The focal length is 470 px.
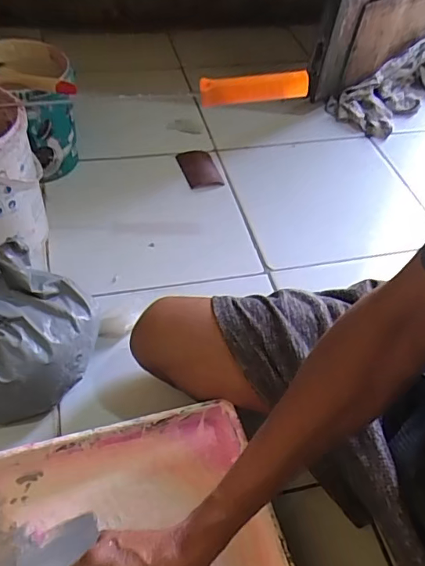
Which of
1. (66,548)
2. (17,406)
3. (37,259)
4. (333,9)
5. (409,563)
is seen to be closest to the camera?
(409,563)

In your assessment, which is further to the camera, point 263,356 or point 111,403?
point 111,403

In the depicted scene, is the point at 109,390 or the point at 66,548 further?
the point at 109,390

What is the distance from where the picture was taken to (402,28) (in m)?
1.11

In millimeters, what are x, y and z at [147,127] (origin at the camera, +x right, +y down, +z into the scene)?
(-121, -286, 908)

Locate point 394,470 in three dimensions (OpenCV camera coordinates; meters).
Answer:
(0.146, 0.151, 0.366)

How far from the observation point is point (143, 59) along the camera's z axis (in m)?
1.10

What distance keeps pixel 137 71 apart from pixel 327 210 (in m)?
0.54

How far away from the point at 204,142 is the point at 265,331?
0.58 metres

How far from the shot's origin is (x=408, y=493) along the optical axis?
34.7cm

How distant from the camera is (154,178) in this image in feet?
2.90

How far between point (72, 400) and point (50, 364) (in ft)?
0.34

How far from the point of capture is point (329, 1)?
92.2cm

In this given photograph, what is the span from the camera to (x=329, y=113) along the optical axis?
1070 millimetres

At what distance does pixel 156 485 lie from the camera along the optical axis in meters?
0.46

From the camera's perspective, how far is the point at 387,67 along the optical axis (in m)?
1.11

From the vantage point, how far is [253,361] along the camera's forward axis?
0.47 m

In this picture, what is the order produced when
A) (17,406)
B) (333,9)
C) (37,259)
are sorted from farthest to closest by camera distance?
(333,9), (37,259), (17,406)

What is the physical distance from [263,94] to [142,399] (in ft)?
1.40

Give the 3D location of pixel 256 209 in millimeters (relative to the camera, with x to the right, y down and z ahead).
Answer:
(80, -131, 875)

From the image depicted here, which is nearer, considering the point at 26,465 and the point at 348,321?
the point at 348,321

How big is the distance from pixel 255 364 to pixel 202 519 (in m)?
0.17

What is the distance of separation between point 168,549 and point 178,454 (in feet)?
0.52
